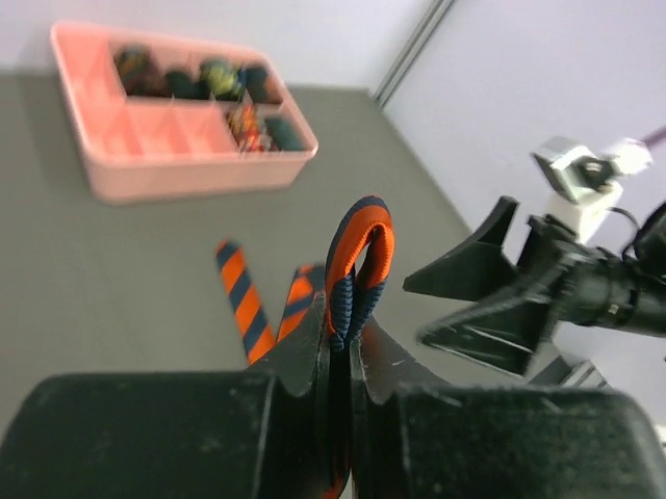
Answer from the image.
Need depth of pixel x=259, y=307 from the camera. about 51.3 cm
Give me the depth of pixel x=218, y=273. about 51.4 cm
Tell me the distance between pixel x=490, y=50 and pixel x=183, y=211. about 65.5 cm
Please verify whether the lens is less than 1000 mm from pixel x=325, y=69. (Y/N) Y
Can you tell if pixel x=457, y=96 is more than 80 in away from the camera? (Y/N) N
